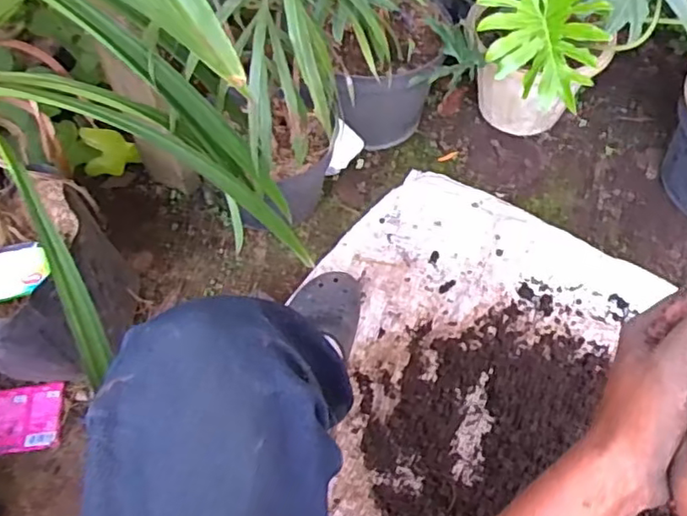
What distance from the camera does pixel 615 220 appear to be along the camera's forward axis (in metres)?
1.020

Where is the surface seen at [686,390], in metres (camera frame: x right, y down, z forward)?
(0.188, 0.073, 0.332)

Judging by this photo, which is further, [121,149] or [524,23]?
[121,149]

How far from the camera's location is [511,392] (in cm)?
83.8

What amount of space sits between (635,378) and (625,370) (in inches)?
0.44

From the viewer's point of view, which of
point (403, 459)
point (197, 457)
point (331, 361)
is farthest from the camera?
point (403, 459)

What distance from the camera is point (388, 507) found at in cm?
78.1

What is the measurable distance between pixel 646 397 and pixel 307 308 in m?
0.598

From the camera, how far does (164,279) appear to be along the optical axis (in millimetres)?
960

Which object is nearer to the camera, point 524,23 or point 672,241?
point 524,23

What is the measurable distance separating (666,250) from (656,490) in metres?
0.728

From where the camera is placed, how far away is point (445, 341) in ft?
2.950

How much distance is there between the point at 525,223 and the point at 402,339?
29.6 cm

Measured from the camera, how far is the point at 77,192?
31.11 inches

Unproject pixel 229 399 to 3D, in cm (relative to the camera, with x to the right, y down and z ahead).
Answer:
(-6.6, 8.2, 36.0)

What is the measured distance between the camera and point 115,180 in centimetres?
102.0

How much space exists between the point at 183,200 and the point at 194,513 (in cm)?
74.4

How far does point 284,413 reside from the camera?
0.378 meters

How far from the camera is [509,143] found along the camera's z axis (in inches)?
43.93

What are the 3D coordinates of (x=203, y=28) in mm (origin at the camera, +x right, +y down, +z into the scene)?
(-87, -143, 385)

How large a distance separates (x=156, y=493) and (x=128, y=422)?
43 millimetres

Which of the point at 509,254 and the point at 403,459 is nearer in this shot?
the point at 403,459

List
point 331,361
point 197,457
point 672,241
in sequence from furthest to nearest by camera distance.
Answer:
point 672,241, point 331,361, point 197,457
